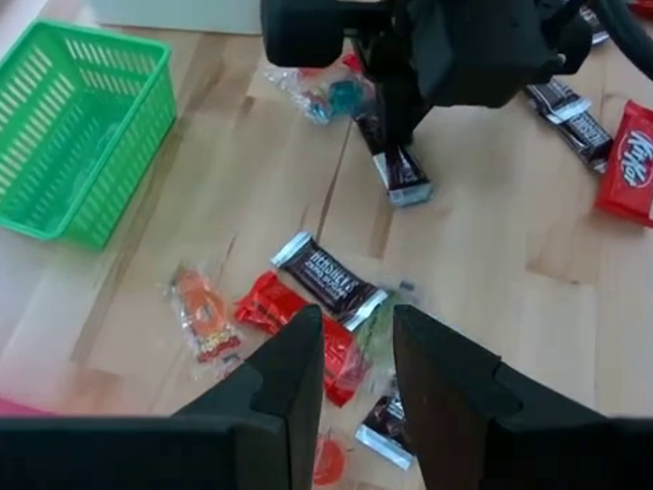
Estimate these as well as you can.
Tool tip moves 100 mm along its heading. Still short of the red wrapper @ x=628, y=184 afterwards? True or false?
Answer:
true
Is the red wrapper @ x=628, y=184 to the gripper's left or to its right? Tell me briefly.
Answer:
Measured against the claw, the red wrapper @ x=628, y=184 lies right.
